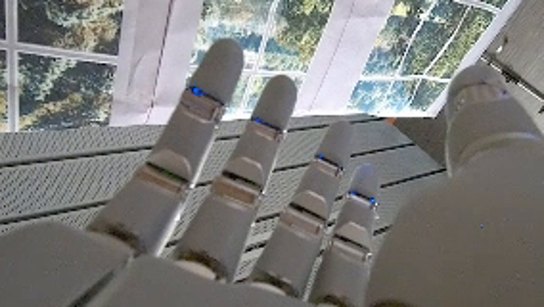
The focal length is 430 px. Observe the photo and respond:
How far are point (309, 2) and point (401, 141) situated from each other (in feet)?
5.86

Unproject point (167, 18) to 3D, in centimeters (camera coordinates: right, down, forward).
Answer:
(-13.7, -16.8, 61.9)

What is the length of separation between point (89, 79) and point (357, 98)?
0.54 metres

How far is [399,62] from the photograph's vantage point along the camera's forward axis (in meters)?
0.94

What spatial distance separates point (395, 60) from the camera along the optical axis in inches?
36.65

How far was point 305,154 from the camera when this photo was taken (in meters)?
2.03

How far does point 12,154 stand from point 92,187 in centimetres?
24.9

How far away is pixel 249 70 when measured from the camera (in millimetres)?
740

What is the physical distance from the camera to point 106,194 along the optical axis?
1494 millimetres

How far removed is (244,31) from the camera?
0.69 meters

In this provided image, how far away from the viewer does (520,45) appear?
1726mm

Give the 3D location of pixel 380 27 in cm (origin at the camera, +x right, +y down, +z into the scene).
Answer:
(21.7, -22.7, 83.3)

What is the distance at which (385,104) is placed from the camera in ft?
3.36

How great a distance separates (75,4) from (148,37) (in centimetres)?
9.2

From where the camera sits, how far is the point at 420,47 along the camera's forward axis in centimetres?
94.7

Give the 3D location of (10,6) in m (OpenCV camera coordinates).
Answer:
(-0.294, -0.153, 0.546)
